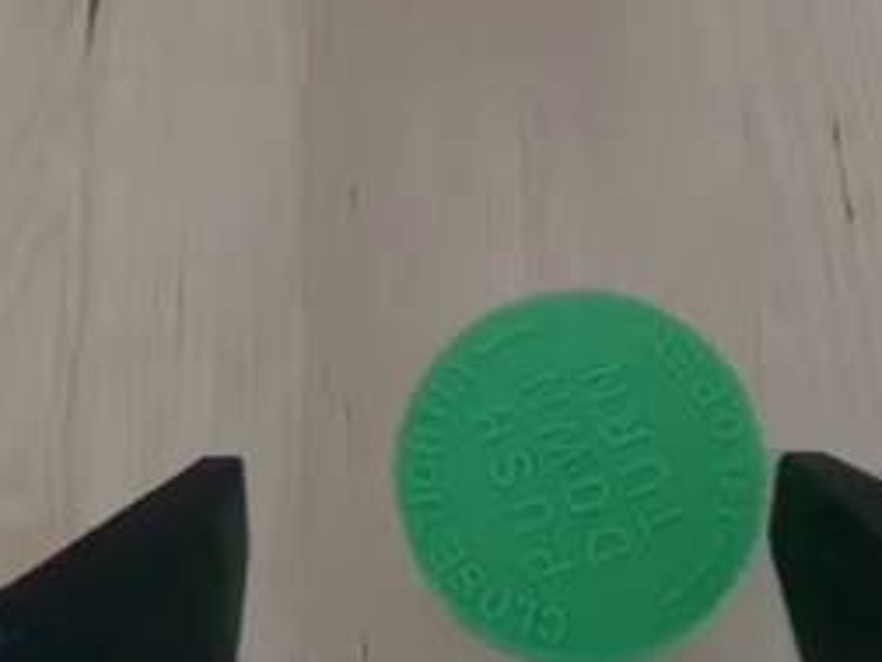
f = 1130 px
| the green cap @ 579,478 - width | 4.2 centimetres |
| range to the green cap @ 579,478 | 12.9 centimetres |
